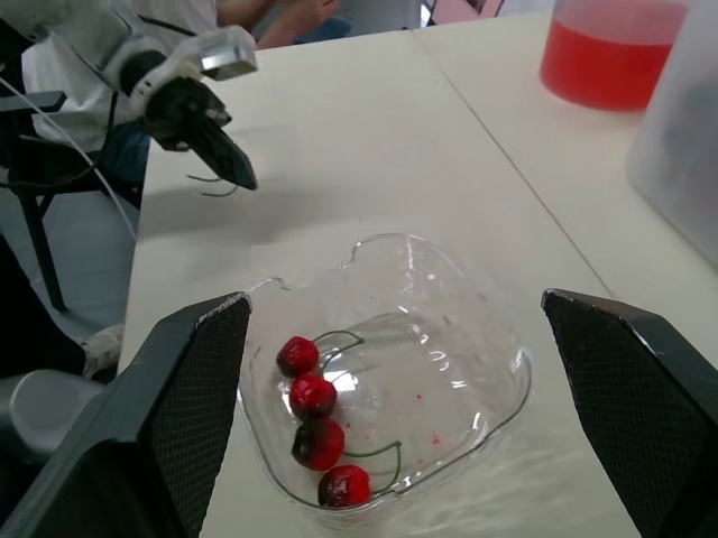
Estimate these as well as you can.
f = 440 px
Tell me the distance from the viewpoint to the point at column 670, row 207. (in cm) 39.3 centimetres
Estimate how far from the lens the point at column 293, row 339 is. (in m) 0.314 metres
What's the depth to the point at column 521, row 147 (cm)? 49.2 centimetres
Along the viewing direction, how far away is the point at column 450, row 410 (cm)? 29.4 centimetres
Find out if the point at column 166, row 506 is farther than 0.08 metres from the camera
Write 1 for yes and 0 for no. 0
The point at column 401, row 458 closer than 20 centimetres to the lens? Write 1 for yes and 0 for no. 0
